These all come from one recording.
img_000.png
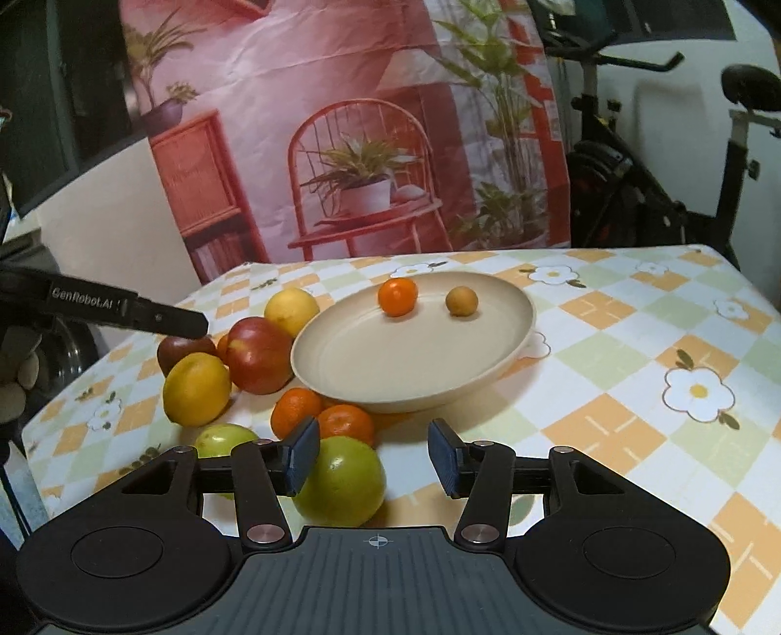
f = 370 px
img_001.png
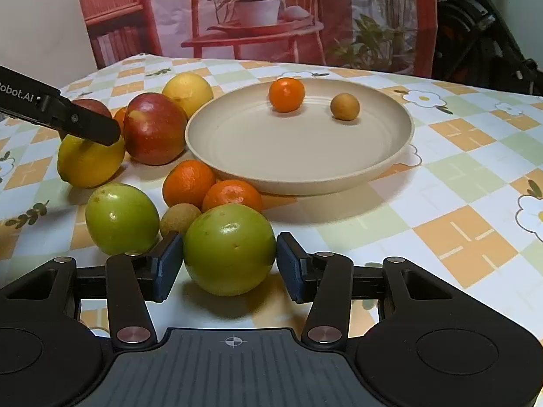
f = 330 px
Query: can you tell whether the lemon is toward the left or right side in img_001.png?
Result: left
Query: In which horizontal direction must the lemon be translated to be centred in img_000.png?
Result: right
